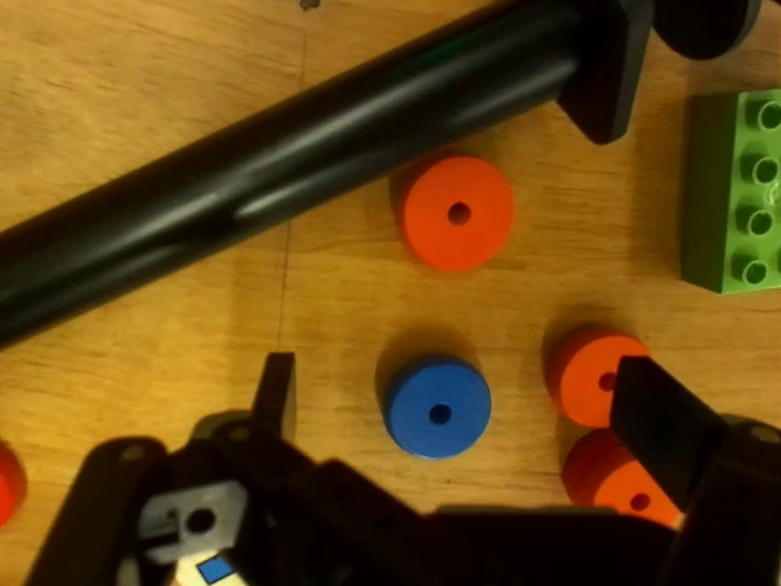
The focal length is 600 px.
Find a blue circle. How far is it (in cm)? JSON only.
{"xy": [438, 407], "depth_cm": 20.7}
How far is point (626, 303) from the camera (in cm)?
21.1
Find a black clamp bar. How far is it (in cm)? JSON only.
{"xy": [212, 204], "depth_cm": 14.2}
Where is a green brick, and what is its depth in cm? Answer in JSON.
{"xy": [770, 187], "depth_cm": 18.3}
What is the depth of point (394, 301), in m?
0.201
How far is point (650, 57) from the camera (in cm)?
18.9
